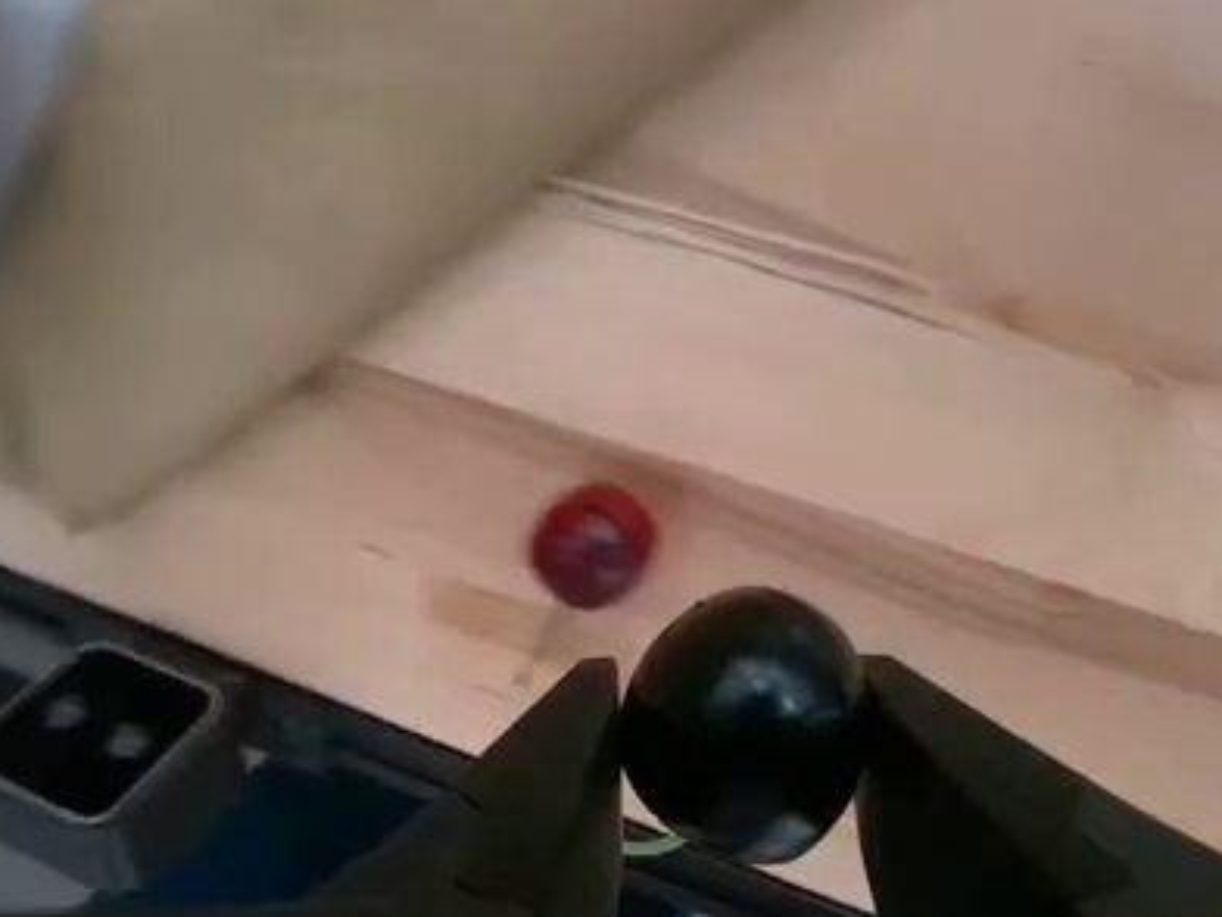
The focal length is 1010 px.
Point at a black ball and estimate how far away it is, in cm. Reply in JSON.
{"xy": [740, 728], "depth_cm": 9.2}
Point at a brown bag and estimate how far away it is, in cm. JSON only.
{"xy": [316, 120], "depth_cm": 16.5}
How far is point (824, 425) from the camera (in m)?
0.17
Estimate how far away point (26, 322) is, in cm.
20.5
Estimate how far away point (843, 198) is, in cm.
15.0
